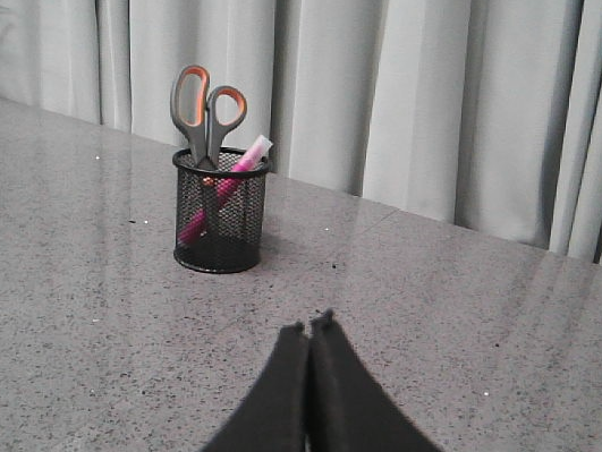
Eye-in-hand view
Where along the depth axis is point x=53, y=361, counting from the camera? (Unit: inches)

Depth: 14.5 in.

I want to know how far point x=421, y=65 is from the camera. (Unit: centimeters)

About 66.1 cm.

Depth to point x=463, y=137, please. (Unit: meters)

0.703 m or so.

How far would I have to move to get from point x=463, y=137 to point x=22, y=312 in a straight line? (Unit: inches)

Looks like 20.9 in.

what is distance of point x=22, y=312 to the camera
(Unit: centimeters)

Maybe 41.8 cm.

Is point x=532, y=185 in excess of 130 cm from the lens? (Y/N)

N

